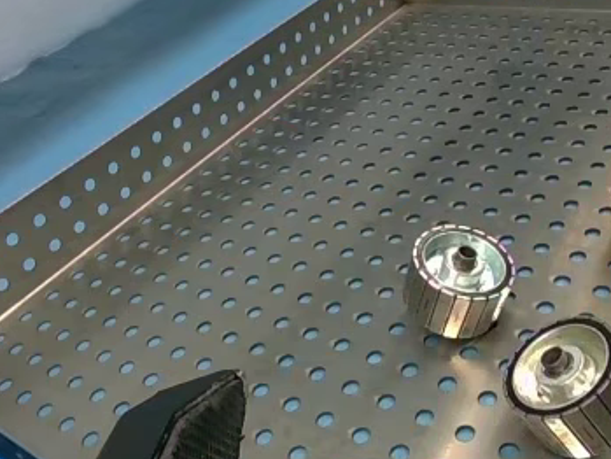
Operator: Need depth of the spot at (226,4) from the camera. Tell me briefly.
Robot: The spot at (226,4) sits about 25 in away.
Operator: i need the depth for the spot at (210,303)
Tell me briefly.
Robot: Roughly 13 in from the viewpoint.
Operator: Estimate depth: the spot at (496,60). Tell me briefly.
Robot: 18 in from the camera.
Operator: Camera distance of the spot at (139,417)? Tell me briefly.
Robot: It's roughly 3 in from the lens.
